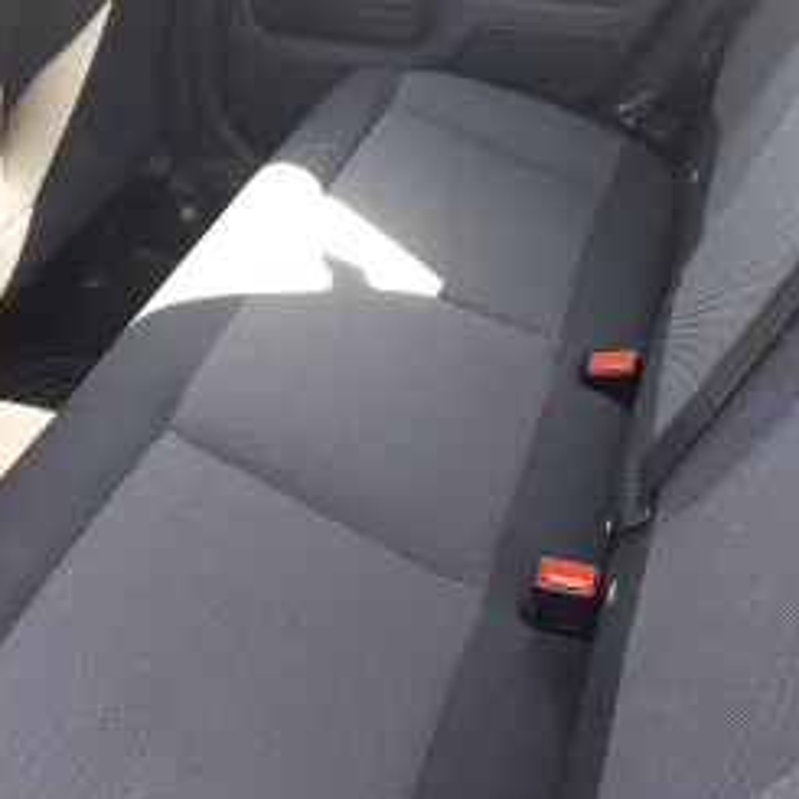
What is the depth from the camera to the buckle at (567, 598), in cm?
77.6
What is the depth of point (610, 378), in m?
0.99
